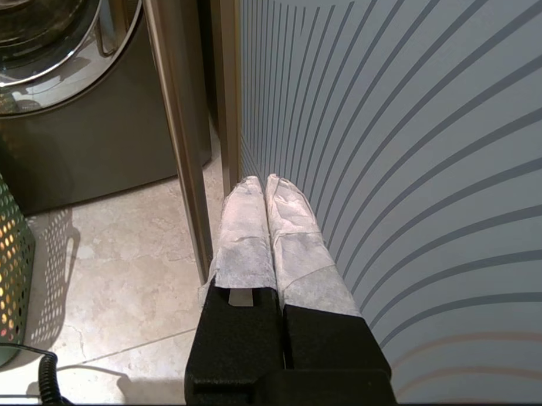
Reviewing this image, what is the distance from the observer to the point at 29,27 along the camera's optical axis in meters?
0.59

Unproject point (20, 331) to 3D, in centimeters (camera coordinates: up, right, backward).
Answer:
(-24.2, -47.0, -66.0)

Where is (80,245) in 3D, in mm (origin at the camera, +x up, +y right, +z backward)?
(-95, -429, -810)

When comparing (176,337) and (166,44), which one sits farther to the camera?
(176,337)

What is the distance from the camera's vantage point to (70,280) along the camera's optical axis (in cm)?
76.0

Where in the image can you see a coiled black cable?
[46,371]

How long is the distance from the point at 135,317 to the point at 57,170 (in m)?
0.35

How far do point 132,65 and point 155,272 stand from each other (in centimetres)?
41.5

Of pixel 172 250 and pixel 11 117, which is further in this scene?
pixel 172 250

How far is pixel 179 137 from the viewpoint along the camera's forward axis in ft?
1.07

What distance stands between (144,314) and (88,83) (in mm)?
450

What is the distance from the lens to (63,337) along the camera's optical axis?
0.69 metres

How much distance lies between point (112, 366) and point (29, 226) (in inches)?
14.27

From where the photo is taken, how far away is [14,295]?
0.66 m

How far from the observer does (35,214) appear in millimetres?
843

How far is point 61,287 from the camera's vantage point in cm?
74.8

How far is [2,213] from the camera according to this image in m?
0.66
